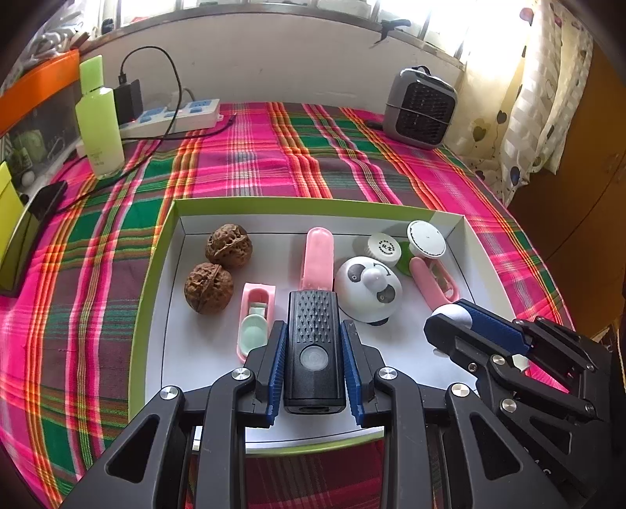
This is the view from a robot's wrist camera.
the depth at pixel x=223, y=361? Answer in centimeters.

roughly 12.2 cm

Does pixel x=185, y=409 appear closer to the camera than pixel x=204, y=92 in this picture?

yes

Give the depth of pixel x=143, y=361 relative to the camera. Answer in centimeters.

roughly 9.0 cm

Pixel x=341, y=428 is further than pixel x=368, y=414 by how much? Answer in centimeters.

roughly 4.6 cm

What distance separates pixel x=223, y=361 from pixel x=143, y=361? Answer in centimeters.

roughly 4.6 cm

